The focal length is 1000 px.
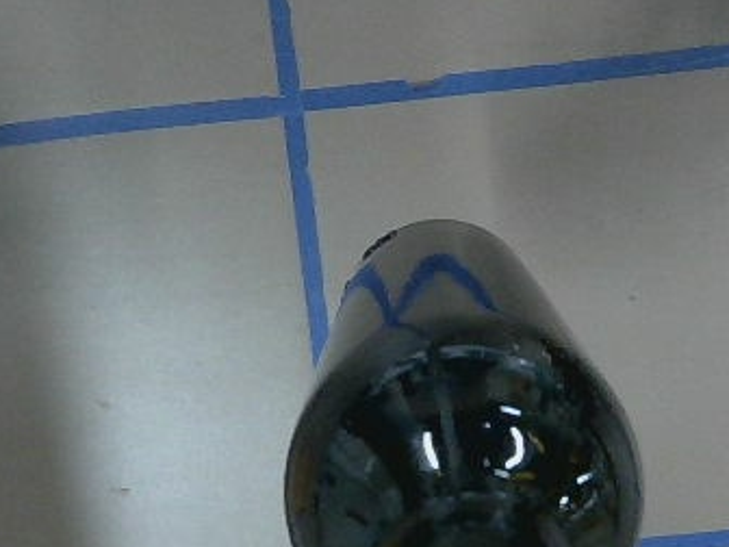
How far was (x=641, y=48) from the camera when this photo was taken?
1.507 feet

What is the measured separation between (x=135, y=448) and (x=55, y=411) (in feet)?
0.142

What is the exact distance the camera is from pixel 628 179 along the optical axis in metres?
0.469

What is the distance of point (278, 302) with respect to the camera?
0.488 m

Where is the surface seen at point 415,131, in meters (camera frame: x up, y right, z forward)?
(0.066, 0.024, 0.470)

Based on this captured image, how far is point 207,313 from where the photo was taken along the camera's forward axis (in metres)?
0.490

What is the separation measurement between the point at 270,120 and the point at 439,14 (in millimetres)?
92

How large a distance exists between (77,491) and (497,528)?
394 millimetres

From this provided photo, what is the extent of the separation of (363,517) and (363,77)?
318 mm

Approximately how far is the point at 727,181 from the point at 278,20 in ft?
0.728

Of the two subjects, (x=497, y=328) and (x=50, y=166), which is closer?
(x=497, y=328)

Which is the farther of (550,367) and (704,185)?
(704,185)

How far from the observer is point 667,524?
49.6 centimetres

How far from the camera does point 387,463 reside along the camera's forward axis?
0.178 meters

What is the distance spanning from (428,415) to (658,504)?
0.358m

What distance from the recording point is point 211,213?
0.482 m

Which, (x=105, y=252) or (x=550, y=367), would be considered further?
(x=105, y=252)

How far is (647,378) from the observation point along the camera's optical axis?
19.06 inches

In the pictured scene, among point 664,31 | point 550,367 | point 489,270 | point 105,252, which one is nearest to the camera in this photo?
point 550,367

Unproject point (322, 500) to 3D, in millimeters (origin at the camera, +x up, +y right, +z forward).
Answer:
(-43, -8, 189)

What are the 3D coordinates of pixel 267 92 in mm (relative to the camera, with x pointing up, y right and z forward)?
(84, -44, 471)

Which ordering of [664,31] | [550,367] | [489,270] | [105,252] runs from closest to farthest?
[550,367] < [489,270] < [664,31] < [105,252]

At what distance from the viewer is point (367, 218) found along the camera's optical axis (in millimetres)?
479
